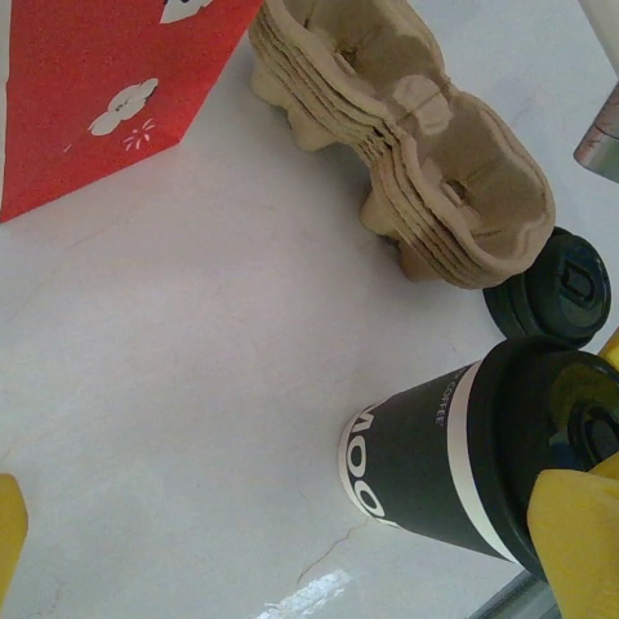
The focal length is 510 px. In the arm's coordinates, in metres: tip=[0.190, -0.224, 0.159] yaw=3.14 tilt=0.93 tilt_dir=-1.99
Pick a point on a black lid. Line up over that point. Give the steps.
Black lid: at (560, 297)
Spot straight below the gripper: (114, 504)
Offset right in the image ≈ 0.262 m
Offset up in the image ≈ 0.123 m
Image right, in the arm's axes = (cos(yaw), sin(yaw)) = (cos(3.14), sin(3.14)) = (-1.000, 0.002)
Image up, in the arm's axes = (-sin(yaw), cos(yaw)) = (-0.002, -1.000)
Move = offset right × image right + offset up × image up = 0.262 × (-1.000, 0.002) + 0.123 × (-0.002, -1.000) = (-0.262, -0.122) m
Goal = tip + move = (0.190, -0.224) + (-0.262, -0.122) = (-0.072, -0.346) m
Length of the move = √((-0.262)² + (-0.122)²) = 0.289 m
Lined up before the move (within 0.02 m)? 0.289 ≥ 0.02, so no
